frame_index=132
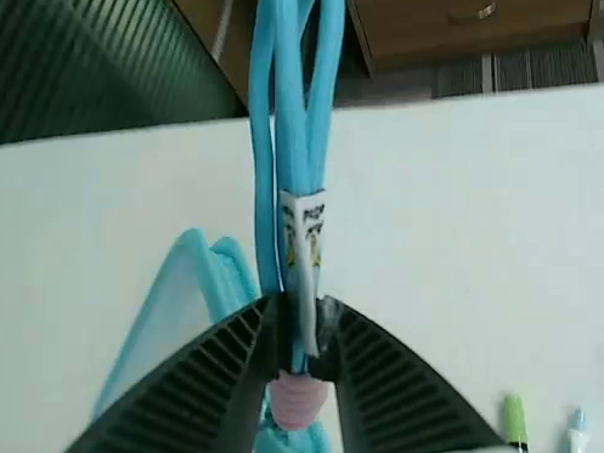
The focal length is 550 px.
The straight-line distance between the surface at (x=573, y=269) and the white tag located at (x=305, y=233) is 27 cm.
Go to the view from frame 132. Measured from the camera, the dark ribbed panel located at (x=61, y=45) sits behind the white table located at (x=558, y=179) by 61 cm.
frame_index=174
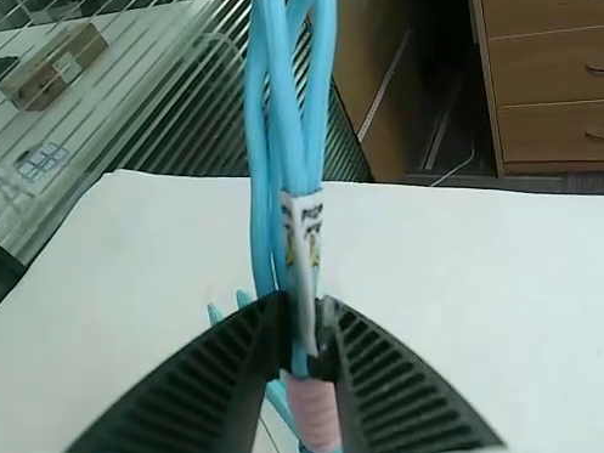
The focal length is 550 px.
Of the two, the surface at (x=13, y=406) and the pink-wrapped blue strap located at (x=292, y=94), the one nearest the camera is the pink-wrapped blue strap located at (x=292, y=94).
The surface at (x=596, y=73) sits 125 cm from the camera.
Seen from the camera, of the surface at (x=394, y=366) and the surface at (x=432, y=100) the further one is the surface at (x=432, y=100).
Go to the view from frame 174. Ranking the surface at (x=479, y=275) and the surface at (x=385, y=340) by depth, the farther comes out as the surface at (x=479, y=275).
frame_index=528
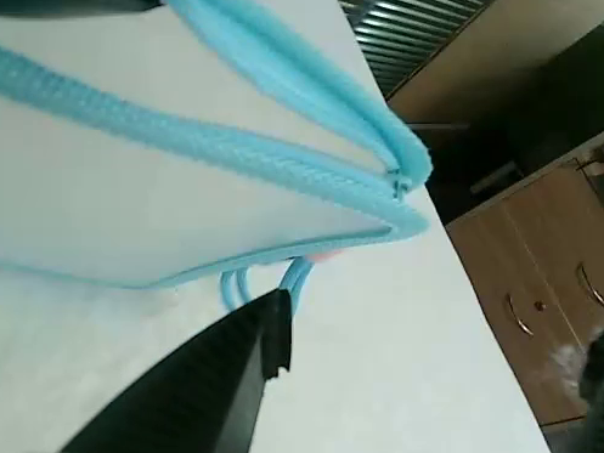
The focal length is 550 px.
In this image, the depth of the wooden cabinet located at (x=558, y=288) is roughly 128 cm.
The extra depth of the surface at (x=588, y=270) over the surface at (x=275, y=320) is 109 cm.
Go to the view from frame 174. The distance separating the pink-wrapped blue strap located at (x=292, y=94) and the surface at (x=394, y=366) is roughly 6 cm.
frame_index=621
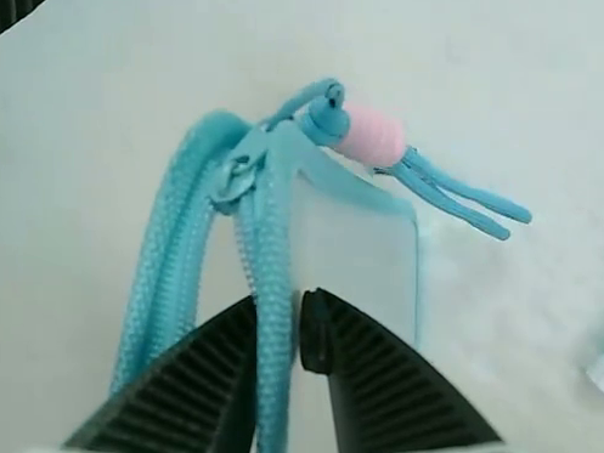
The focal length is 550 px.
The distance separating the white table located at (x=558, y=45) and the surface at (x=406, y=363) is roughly 22 cm.
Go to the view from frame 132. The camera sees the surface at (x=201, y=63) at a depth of 135 cm.
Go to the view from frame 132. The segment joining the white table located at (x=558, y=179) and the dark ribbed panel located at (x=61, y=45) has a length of 89 cm.
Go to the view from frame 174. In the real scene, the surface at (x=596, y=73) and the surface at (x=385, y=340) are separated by 137 cm, point to point.
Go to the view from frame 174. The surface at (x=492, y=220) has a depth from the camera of 51 cm.
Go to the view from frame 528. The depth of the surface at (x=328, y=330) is 39 cm.
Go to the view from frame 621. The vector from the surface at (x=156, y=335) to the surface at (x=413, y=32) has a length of 25 cm.
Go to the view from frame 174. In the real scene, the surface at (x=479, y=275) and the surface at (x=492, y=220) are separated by 7 cm, point to point.
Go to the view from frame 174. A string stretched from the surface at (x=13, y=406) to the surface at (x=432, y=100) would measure 170 cm.
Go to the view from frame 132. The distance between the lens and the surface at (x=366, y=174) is 42 cm.
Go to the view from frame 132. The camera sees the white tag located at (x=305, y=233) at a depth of 13 cm.
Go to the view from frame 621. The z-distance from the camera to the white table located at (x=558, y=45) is 26 cm.
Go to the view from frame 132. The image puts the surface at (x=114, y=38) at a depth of 109 cm.
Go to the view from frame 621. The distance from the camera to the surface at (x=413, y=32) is 31 cm.
